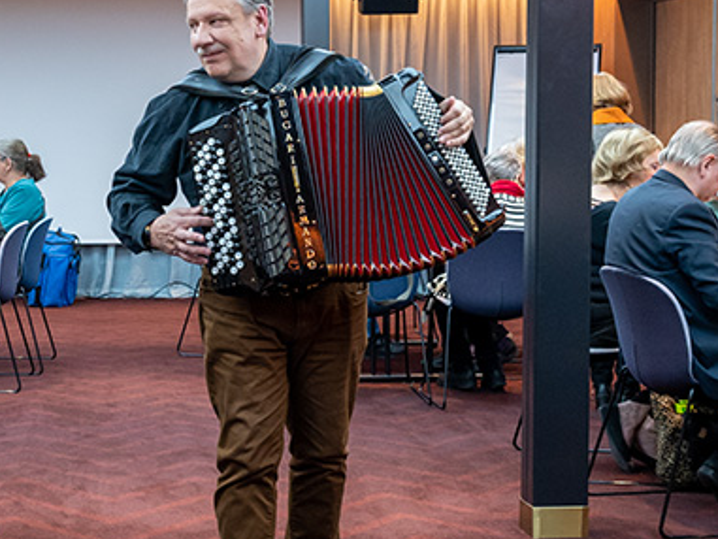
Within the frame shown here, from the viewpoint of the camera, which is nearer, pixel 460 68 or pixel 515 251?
pixel 515 251

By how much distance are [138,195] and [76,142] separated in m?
8.40

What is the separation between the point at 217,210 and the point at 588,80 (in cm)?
186

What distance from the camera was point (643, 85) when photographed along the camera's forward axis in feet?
36.0

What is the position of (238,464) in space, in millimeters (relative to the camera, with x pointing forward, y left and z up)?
(2901, 273, -440)

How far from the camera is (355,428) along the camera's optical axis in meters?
5.83

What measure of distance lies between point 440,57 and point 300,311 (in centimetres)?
951

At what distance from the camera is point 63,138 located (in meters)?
11.0

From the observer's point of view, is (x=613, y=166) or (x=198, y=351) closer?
(x=613, y=166)

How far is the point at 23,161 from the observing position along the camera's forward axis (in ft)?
27.1

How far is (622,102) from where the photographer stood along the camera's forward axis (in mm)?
7435

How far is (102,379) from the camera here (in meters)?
7.05

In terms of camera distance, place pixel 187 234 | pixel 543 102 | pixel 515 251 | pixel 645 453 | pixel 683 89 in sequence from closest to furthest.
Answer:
pixel 187 234 → pixel 543 102 → pixel 645 453 → pixel 515 251 → pixel 683 89

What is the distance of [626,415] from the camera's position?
5157 mm

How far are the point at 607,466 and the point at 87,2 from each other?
7.32 meters

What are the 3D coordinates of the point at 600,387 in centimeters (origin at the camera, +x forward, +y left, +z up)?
(555, -99, -49)

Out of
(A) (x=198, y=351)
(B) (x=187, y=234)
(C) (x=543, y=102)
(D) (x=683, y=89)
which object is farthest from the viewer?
(D) (x=683, y=89)

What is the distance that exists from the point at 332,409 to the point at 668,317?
5.17 feet

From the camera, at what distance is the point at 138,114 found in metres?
10.9

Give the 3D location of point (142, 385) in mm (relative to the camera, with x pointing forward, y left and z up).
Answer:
(6901, 1174, -630)

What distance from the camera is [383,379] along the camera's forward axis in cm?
702

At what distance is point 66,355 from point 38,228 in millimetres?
931

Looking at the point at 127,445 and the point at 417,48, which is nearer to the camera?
the point at 127,445
